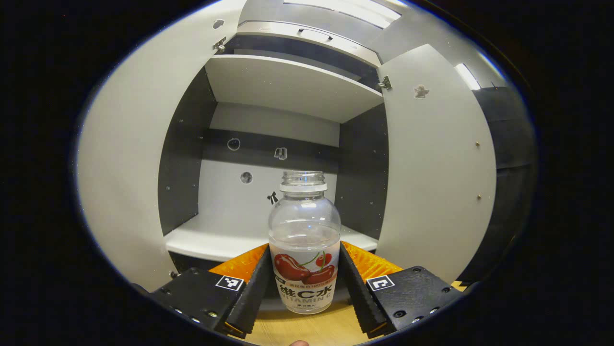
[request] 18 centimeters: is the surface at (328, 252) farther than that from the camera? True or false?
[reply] False.
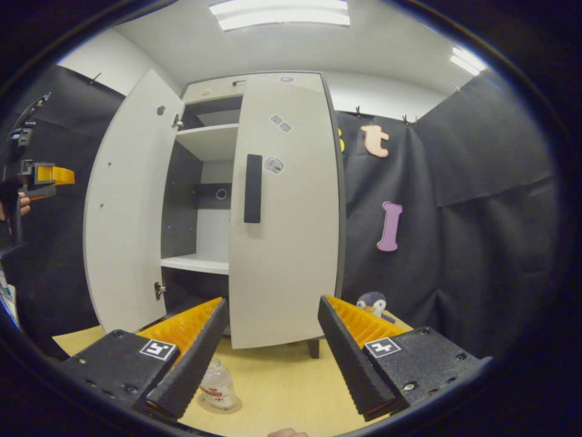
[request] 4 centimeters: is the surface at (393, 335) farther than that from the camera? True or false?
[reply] True.
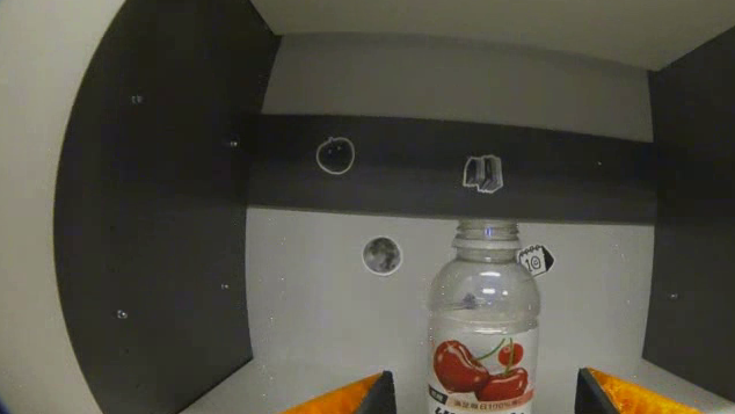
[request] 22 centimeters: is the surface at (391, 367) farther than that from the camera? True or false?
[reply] True.
